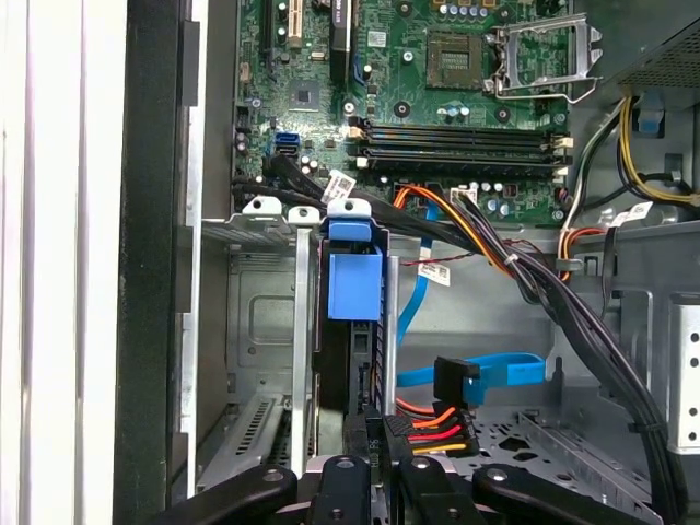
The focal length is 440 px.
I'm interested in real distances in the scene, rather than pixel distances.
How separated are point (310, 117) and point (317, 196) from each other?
0.093 m

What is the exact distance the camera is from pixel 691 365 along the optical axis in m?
0.175

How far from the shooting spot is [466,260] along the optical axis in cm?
33.8

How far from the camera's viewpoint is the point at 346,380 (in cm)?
17.8

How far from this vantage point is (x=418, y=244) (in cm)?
28.4

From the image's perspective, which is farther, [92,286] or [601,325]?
[92,286]

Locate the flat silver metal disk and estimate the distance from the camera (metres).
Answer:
[352, 329], 0.178 metres

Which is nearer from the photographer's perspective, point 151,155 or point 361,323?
point 151,155

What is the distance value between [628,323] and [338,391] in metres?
0.198

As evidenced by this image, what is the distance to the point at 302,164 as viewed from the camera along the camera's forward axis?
310mm

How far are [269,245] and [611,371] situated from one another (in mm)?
223

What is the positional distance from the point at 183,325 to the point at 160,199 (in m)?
0.046

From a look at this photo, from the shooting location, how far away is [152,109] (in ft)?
0.504

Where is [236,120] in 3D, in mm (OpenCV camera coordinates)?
(-78, -104, 304)

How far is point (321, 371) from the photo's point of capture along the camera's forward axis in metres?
0.178

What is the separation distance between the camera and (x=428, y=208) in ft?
0.940

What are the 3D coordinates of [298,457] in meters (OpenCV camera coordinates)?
(-0.020, 0.076, 0.175)

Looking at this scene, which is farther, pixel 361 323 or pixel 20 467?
pixel 20 467
